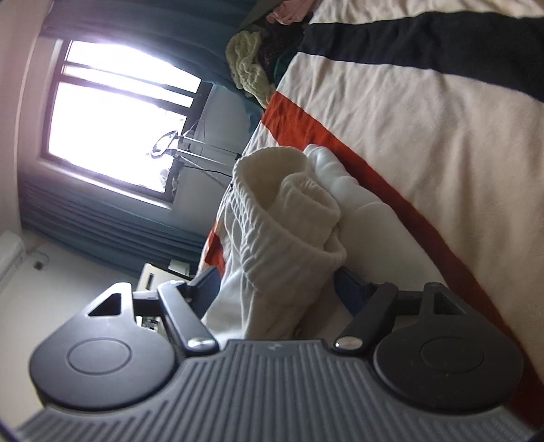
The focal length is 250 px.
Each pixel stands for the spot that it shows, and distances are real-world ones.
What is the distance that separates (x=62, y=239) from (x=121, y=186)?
849mm

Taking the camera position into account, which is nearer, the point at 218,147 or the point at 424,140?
the point at 424,140

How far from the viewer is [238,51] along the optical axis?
1242 mm

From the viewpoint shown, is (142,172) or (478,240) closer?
(478,240)

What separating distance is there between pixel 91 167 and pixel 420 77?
232.3 cm

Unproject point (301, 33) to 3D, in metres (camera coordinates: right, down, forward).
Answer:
(0.124, -0.867, 1.025)

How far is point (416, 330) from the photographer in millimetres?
56

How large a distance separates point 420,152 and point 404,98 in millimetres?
71

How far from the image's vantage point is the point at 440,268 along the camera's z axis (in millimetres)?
132

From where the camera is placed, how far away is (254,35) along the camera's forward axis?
3.801 ft

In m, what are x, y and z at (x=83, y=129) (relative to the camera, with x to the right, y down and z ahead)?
(-1.607, -0.663, 1.581)

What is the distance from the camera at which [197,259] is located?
198.5cm

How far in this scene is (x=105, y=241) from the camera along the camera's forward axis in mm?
1817

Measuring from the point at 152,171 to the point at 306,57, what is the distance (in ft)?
5.754

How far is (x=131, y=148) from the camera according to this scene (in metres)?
1.759

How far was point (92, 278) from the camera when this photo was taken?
68.31 inches

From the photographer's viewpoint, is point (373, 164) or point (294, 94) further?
point (294, 94)
